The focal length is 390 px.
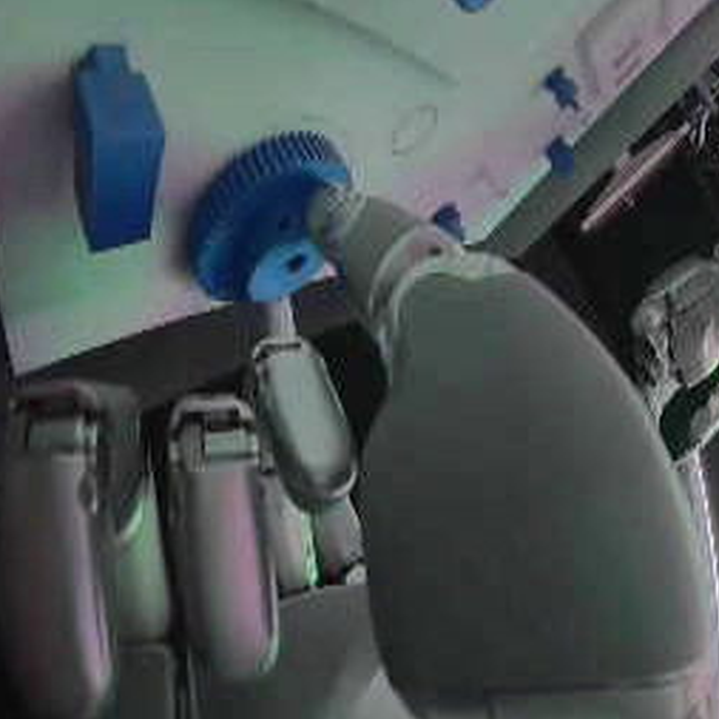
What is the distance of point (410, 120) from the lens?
13.8cm

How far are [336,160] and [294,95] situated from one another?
23mm

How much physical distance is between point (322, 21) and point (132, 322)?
106 millimetres

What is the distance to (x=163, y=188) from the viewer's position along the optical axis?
9.2cm

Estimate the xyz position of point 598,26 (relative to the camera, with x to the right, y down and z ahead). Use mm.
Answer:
(119, -136, 143)

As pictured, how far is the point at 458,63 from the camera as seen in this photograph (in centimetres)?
11.3

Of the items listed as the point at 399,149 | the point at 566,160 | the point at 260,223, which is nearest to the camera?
the point at 260,223

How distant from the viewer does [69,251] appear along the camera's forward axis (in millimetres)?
86

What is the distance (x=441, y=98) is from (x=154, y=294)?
0.124 meters

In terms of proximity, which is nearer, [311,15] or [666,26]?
[311,15]

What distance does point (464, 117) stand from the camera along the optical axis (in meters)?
0.160

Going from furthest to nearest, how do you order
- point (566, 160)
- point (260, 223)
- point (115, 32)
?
point (566, 160)
point (260, 223)
point (115, 32)

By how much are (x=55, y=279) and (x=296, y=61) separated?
83 mm

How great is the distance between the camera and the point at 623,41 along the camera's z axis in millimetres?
162

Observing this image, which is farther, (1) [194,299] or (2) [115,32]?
(1) [194,299]

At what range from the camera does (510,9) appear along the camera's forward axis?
10.2cm

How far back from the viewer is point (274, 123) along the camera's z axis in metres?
0.099

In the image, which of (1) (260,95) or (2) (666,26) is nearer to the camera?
(1) (260,95)

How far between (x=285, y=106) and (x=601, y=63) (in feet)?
0.659

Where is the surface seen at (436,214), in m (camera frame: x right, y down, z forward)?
(0.048, -0.074, 0.233)

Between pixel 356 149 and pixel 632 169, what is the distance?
162.5cm

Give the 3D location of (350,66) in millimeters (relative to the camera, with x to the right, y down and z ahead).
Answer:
(-3, -66, 97)

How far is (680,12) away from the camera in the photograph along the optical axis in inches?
6.75
